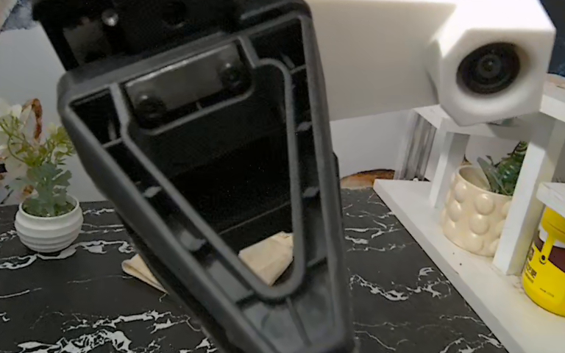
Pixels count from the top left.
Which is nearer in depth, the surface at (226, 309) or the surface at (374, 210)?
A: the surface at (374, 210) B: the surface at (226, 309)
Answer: B
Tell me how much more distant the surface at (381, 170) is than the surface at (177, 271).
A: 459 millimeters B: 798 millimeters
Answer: B
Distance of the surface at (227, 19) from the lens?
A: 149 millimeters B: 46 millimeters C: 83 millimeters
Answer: A
